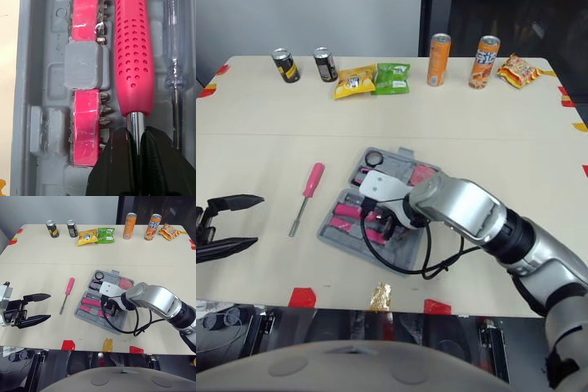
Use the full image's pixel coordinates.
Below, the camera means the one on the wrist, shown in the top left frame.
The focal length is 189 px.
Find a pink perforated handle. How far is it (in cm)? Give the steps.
Pixel: (133, 58)
Edge pixels: (114, 58), (153, 56)
Span in pixels = √((153 − 114)² + (58 − 56)²) = 39 px
True span ≈ 2.2 cm
Depth = focal length × true span ÷ span in pixels = 189 × 2.2 ÷ 39 = 10.7 cm
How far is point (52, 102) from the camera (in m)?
0.131
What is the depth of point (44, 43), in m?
0.134
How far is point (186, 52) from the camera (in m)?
0.115
